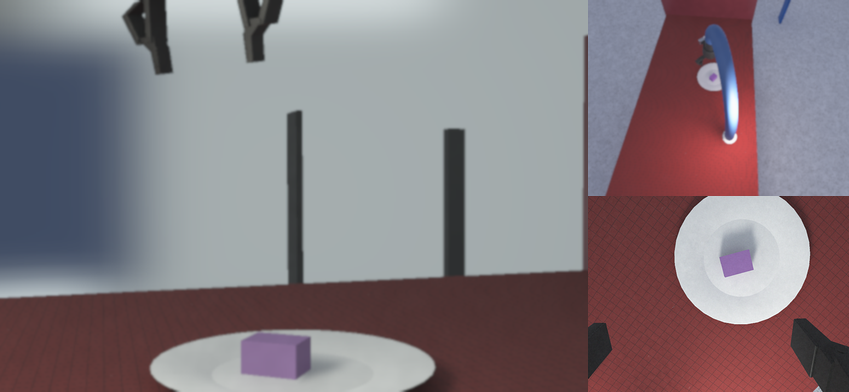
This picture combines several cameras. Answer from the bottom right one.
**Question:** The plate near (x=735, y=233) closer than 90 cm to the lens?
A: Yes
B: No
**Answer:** A: Yes

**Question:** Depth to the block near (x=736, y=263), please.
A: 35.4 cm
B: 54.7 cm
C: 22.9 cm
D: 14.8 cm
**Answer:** A: 35.4 cm

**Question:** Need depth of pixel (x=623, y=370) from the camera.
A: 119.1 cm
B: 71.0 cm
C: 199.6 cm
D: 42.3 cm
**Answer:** D: 42.3 cm

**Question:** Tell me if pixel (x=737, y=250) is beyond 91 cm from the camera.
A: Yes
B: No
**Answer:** B: No

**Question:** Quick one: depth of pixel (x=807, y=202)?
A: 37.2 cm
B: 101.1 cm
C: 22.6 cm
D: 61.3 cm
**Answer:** A: 37.2 cm

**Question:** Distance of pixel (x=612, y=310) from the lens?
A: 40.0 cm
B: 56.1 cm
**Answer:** A: 40.0 cm

